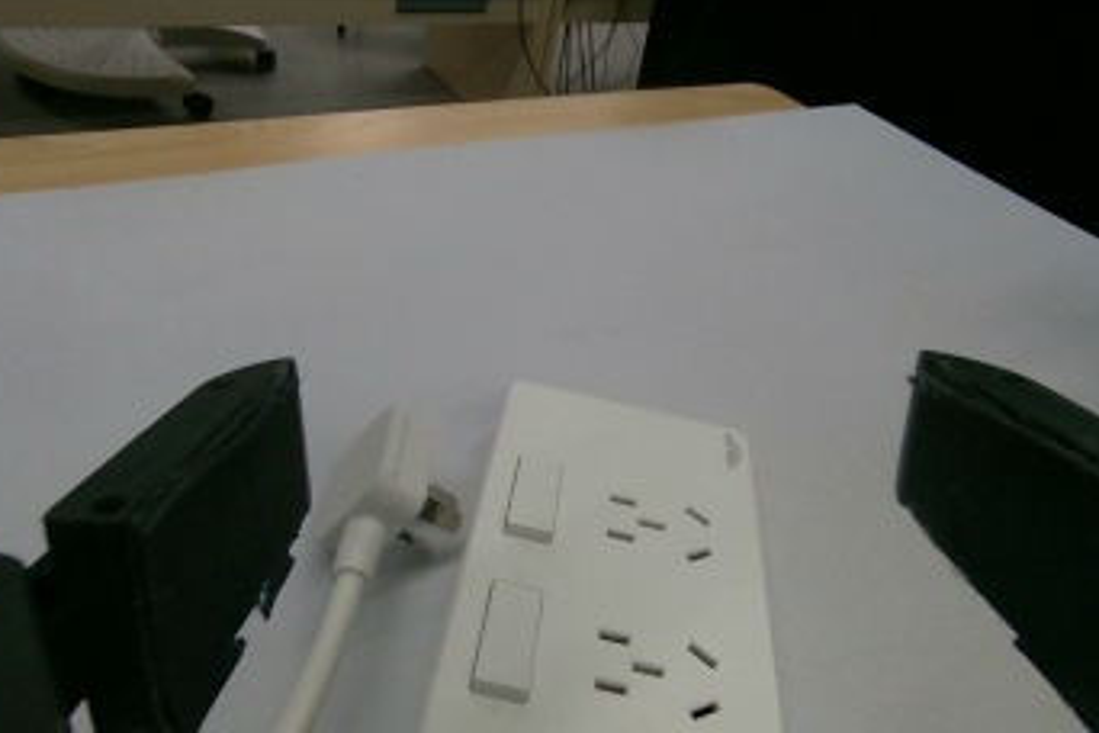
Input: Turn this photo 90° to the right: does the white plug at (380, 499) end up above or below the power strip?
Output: Above.
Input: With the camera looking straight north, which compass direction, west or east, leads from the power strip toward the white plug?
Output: West.
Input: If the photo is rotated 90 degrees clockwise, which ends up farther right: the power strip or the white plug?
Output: The white plug.
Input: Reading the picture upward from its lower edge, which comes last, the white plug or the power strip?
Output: The white plug.
